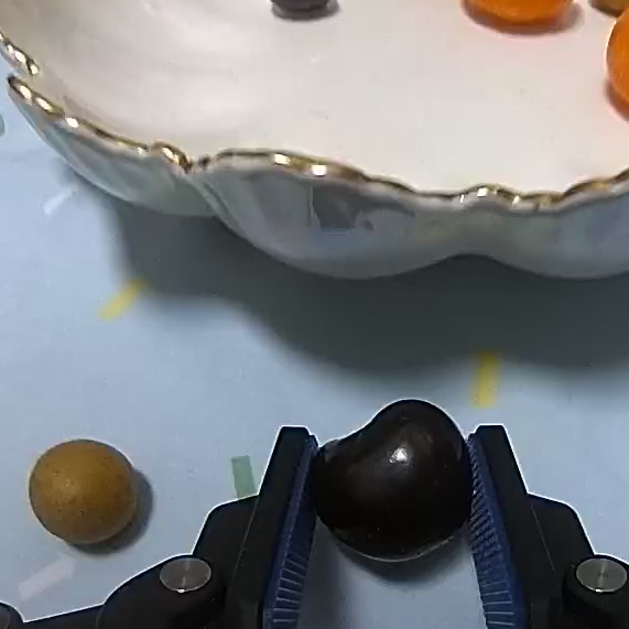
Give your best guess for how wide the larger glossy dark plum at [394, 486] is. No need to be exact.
approx. 3cm

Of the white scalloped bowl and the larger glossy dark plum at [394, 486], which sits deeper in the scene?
the white scalloped bowl

